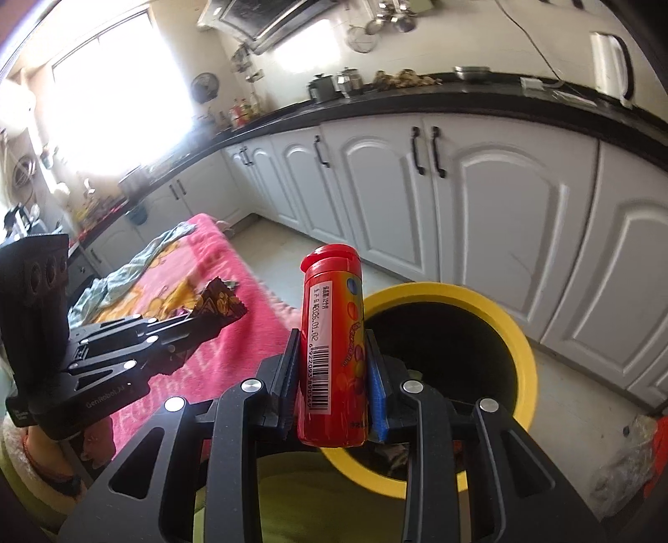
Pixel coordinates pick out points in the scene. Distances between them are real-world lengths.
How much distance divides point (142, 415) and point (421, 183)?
29.95 inches

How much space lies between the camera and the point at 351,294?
11.3cm

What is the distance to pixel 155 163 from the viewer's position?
1.655 m

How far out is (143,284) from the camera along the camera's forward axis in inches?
21.95

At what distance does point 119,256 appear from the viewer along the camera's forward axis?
53.76 inches

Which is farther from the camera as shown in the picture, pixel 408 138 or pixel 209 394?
pixel 408 138

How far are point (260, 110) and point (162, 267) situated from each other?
1.800 m

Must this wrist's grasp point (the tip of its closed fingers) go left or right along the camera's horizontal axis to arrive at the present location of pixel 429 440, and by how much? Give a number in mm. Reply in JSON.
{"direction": "right", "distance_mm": 26}

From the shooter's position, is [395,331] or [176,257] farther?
[176,257]

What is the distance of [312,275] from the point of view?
4.76 inches

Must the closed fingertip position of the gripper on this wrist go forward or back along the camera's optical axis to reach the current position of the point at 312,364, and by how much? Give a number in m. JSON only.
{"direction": "back", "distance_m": 0.031}

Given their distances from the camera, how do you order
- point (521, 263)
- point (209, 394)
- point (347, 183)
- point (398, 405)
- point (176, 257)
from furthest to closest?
point (347, 183) > point (176, 257) > point (521, 263) > point (209, 394) > point (398, 405)

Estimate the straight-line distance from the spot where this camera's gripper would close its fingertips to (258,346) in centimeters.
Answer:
19.6

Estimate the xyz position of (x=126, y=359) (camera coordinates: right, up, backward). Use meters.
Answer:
(-0.113, -0.047, -0.102)

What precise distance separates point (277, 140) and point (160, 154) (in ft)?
4.939

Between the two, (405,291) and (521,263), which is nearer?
(405,291)

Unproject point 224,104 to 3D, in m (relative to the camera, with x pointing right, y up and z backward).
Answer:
(-0.999, 1.583, -1.838)

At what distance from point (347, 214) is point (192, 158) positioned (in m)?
1.332

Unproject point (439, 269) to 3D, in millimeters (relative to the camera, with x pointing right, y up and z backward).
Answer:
(343, 17, -771)

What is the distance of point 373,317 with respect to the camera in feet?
1.124

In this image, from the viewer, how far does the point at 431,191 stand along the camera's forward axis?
607 millimetres

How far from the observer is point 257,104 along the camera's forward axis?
5.672ft

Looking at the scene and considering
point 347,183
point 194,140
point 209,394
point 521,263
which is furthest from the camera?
point 194,140

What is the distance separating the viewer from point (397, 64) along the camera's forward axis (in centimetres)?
84.8

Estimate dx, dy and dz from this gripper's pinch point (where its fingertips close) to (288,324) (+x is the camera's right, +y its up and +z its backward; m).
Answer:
(-0.056, -0.026, -0.186)

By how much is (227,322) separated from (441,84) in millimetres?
1000

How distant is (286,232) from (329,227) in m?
0.617
